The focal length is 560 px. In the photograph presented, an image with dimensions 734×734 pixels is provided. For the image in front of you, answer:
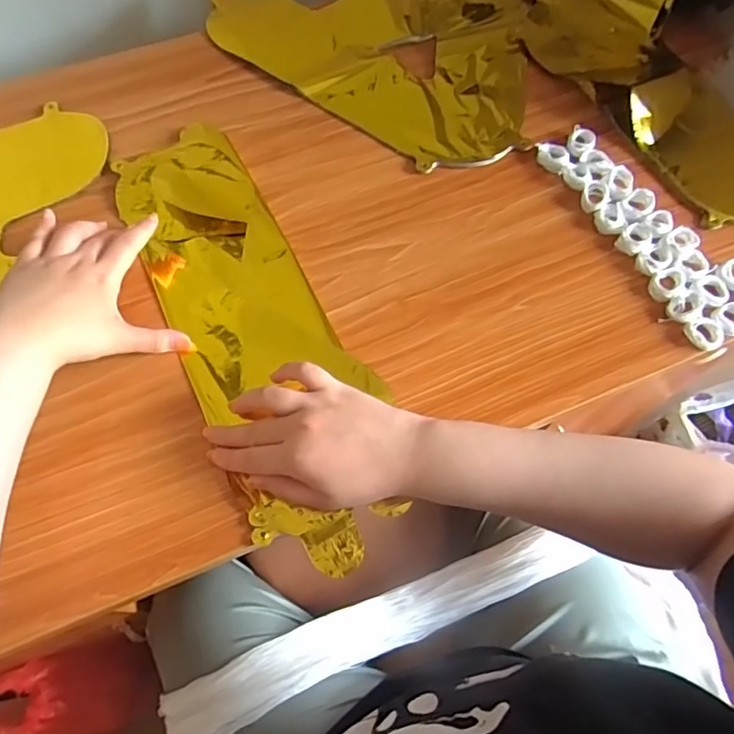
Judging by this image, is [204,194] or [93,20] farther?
[93,20]

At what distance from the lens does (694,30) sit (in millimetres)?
629

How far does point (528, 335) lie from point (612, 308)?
77 millimetres

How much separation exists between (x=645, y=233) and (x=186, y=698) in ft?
2.062

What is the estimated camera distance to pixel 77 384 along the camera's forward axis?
1.480 ft

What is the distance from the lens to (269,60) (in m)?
0.612

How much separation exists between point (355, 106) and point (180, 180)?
7.78 inches

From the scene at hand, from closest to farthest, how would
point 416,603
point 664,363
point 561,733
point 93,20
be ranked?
point 561,733, point 664,363, point 416,603, point 93,20

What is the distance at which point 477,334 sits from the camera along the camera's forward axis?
486 mm

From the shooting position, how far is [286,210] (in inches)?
20.92

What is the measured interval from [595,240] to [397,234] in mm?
186

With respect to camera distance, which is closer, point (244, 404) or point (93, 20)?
point (244, 404)

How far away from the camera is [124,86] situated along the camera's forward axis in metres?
0.601

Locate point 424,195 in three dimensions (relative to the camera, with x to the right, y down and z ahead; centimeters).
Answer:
(5.5, -16.6, 54.3)

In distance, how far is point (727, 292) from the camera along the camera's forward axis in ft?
1.623

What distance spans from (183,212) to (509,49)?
0.400m

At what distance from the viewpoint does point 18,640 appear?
37.0 cm

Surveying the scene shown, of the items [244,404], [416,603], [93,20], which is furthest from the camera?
[93,20]

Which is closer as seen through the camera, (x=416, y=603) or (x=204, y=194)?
(x=204, y=194)

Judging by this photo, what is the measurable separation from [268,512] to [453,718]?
0.181 meters

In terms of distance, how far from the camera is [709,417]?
39.44 inches

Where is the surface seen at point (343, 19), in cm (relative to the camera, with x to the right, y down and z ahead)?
(-2.7, -39.7, 64.1)

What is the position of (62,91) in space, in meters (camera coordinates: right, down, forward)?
(-0.322, -0.292, 0.594)
